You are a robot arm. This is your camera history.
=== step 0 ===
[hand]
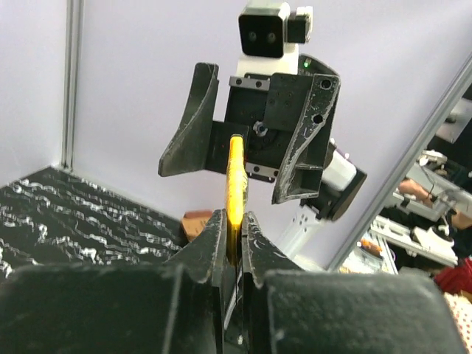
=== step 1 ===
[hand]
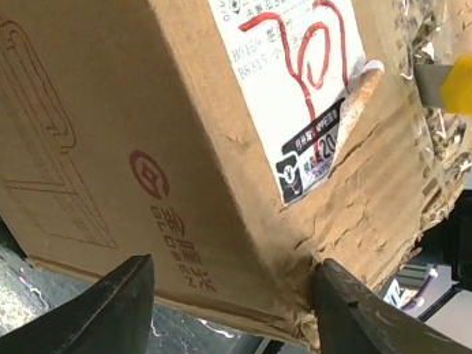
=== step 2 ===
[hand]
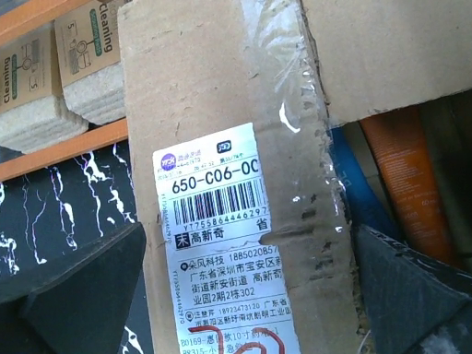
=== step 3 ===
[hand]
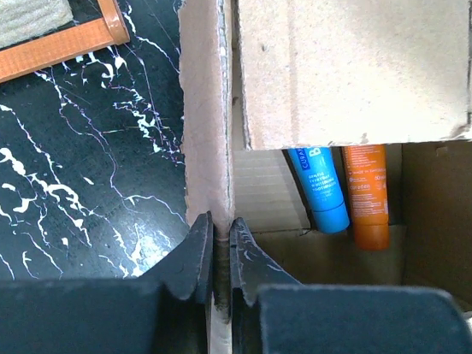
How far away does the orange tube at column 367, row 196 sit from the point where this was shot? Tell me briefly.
28.9 cm from the camera.
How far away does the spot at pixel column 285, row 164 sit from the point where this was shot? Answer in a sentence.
I'd estimate 30.1 cm.
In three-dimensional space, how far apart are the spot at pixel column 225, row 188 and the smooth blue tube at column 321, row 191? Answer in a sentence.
It's about 18.2 cm.
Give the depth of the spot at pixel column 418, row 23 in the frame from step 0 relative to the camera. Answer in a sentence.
That's 65.8 cm.
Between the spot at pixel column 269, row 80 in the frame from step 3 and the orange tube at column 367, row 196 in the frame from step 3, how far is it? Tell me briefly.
Just about 20.1 cm.
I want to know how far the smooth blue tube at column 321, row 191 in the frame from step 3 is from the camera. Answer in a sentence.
The camera is 28.9 cm from the smooth blue tube at column 321, row 191 in the frame from step 3.
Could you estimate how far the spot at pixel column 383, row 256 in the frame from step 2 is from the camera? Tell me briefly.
11.2 cm or so.
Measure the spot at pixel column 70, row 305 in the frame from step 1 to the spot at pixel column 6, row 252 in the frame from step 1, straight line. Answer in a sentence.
They're about 18.9 cm apart.
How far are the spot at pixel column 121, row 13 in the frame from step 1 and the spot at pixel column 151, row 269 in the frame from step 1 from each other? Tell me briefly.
About 6.6 cm, straight-line.
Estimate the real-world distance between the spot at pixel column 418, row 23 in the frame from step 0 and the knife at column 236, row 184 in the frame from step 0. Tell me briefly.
Just about 74.7 cm.
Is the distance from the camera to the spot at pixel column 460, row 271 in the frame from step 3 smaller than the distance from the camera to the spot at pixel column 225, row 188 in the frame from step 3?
no
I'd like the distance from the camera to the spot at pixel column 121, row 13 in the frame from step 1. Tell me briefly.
11.5 cm, roughly.
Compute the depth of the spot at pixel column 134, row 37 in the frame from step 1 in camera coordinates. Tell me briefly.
11.6 cm or so.
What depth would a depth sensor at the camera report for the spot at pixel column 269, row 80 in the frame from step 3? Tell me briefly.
Around 12.3 cm.
